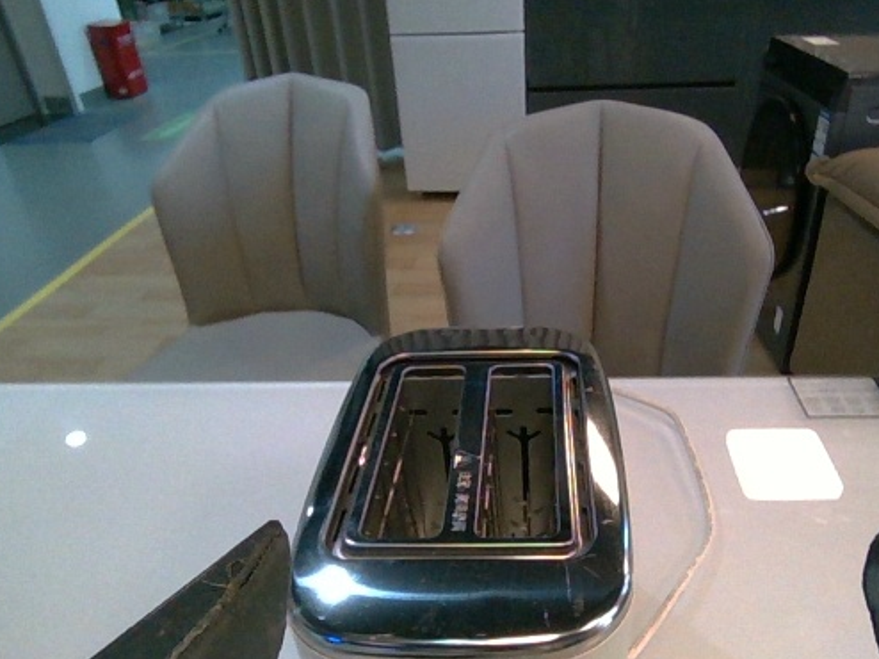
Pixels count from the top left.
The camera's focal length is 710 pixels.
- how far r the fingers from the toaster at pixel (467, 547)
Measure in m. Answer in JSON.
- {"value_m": 0.210}
